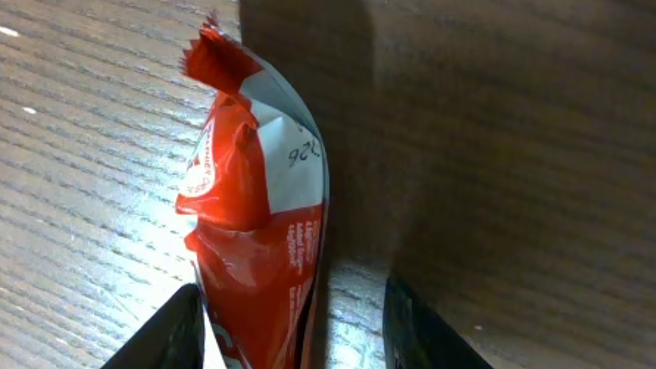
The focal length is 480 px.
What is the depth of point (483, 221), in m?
0.09
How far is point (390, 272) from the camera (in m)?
0.10
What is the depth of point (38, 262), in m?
0.12
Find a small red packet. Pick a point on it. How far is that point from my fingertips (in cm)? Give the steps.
Where the fingertips would meet: at (285, 325), depth ≈ 9.5 cm
Small red packet: at (253, 187), depth ≈ 7.5 cm
Forward = object depth − fingertip depth = 7.5 − 9.5 = -2.0 cm
Right of the fingertips ≈ -0.5 cm
Down from the fingertips ≈ -2.9 cm
Total distance = √(forward² + right² + down²) = √((-2.0)² + (-0.5)² + (-2.9)²) = 3.6 cm
